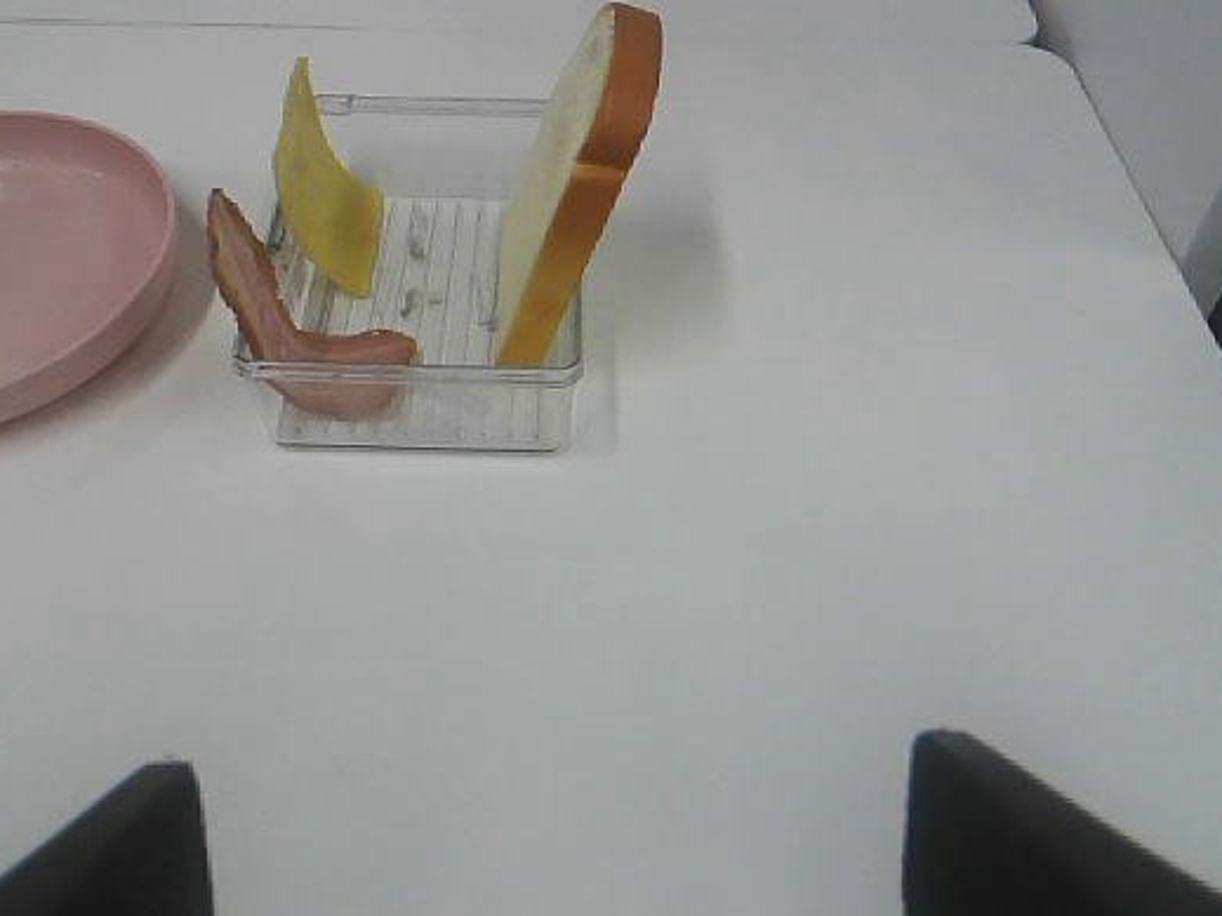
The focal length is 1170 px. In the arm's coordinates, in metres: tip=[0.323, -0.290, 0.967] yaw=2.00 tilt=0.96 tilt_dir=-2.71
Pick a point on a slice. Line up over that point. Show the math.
Slice: pixel (599, 111)
Going straight down, the gripper lands: below the picture
Gap right in the picture: about 0.028 m
Gap up in the picture: about 0.315 m
Picture right, in the arm's axes = (cos(yaw), sin(yaw)) = (cos(2.00), sin(2.00)) = (-0.416, 0.909)
Picture up, in the arm's axes = (-sin(yaw), cos(yaw)) = (-0.909, -0.416)
Move = gap right * picture right + gap up * picture up = 0.028 * (-0.416, 0.909) + 0.315 * (-0.909, -0.416) = (-0.298, -0.106) m
New position = tip + move = (0.323, -0.290) + (-0.298, -0.106) = (0.025, -0.396) m
Length of the move = sqrt((-0.298)^2 + (-0.106)^2) = 0.316 m
Lined up to begin with (within 0.02 m)? 0.316 >= 0.02, so no
